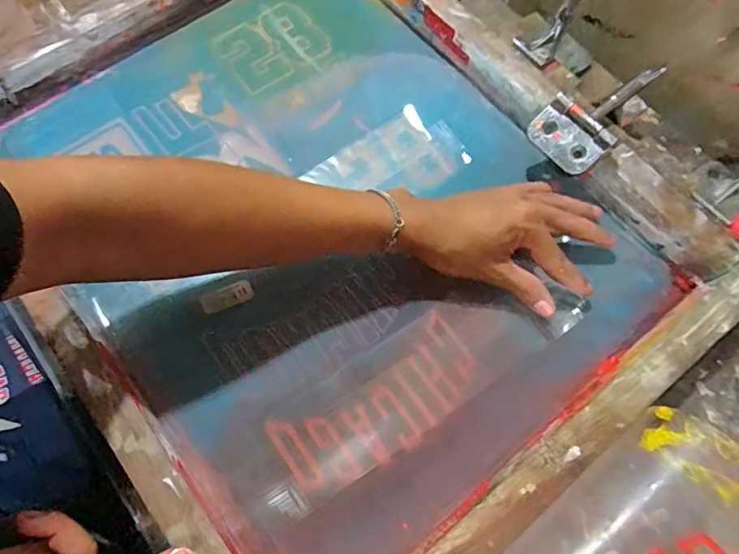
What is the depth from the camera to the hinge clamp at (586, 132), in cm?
41.5
